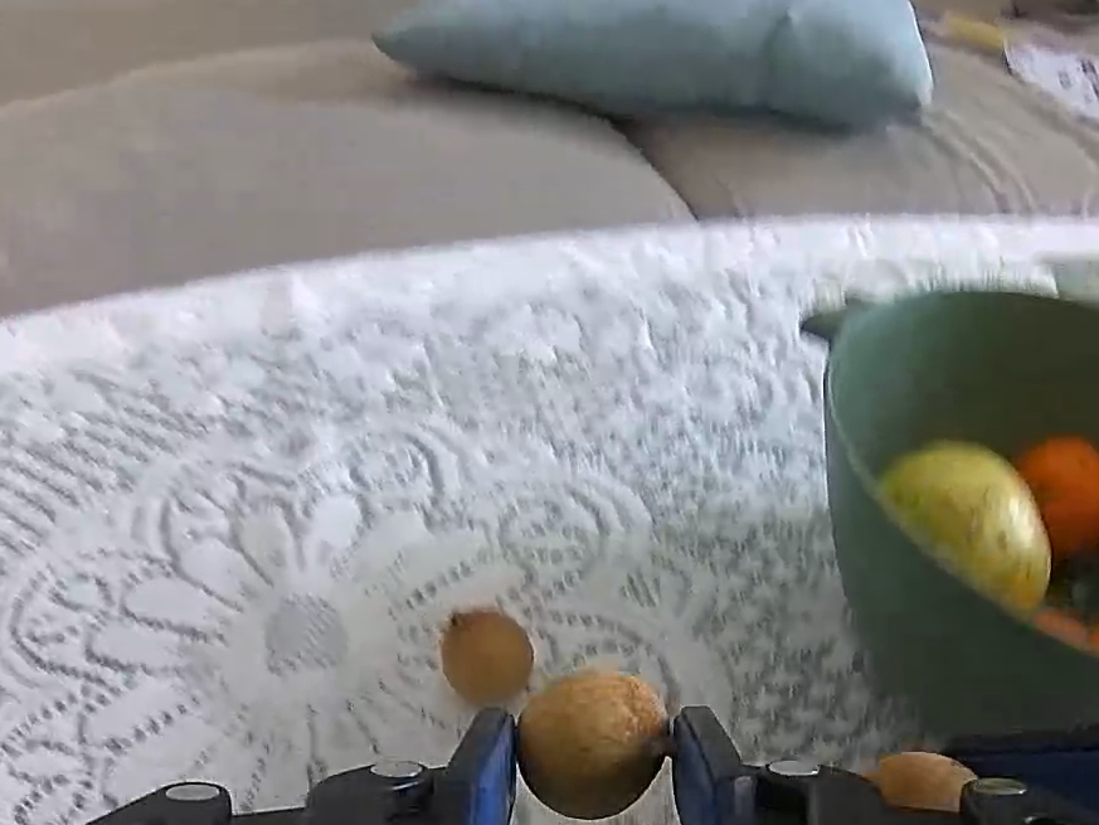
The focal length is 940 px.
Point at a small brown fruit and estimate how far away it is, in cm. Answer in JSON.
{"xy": [588, 737], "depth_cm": 14.6}
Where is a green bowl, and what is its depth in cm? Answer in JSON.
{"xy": [1008, 373], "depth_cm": 32.2}
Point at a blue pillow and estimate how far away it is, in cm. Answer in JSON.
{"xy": [631, 33], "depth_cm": 67.5}
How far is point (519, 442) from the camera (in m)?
0.370
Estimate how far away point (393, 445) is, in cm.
36.5
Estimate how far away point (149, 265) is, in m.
0.505
